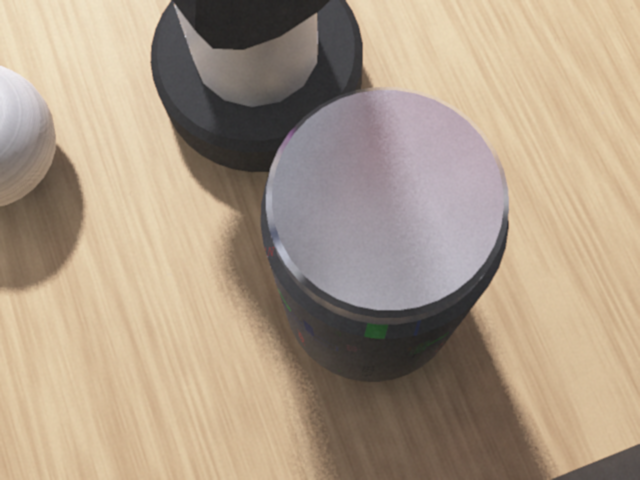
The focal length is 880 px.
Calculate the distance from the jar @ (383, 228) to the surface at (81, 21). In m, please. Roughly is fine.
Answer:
0.26 meters.
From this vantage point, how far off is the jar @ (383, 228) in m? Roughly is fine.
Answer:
0.26 meters.
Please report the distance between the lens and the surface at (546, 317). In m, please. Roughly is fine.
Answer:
0.41 meters.
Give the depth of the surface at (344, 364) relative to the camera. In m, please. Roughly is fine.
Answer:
0.35 meters.
